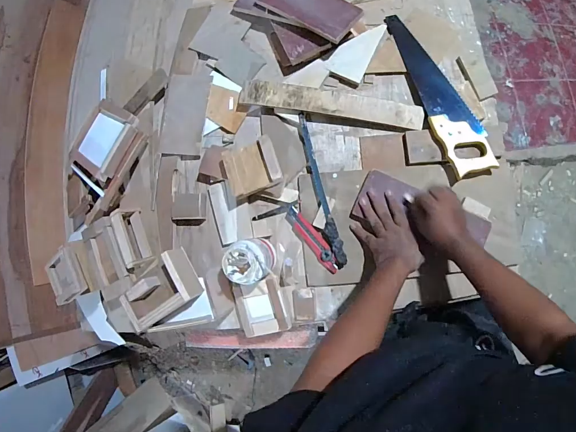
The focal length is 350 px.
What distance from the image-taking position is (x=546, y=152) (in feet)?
3.781

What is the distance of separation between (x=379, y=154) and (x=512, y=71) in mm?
999

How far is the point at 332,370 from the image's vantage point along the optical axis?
39.6cm

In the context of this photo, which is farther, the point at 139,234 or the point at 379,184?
the point at 139,234

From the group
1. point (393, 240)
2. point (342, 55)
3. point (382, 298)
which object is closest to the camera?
point (382, 298)

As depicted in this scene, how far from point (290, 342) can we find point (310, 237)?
10.96 inches

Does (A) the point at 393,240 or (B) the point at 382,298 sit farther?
(A) the point at 393,240

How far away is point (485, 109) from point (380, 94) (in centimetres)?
23.2

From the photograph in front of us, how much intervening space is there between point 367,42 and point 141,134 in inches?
20.60

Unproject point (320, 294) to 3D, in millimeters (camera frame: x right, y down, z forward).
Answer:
(64, 163, 721)

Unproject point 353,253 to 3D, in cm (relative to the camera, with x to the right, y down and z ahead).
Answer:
(12.9, 7.5, 68.4)

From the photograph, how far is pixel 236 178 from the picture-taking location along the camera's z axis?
0.676 metres

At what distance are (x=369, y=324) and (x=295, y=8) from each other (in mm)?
625

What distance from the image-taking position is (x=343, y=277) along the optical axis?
2.246 feet

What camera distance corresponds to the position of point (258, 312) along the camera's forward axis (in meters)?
1.033

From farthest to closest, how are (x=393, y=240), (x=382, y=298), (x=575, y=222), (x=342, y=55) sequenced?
(x=575, y=222), (x=342, y=55), (x=393, y=240), (x=382, y=298)

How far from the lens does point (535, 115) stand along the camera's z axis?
1.135 meters

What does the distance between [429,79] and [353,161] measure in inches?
9.58

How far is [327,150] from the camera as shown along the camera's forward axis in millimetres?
717

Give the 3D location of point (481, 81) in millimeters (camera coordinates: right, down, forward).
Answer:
(410, -305, 643)

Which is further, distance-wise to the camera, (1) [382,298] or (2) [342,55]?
(2) [342,55]

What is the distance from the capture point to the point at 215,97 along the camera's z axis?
75.6 cm

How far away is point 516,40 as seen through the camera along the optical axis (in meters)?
1.160
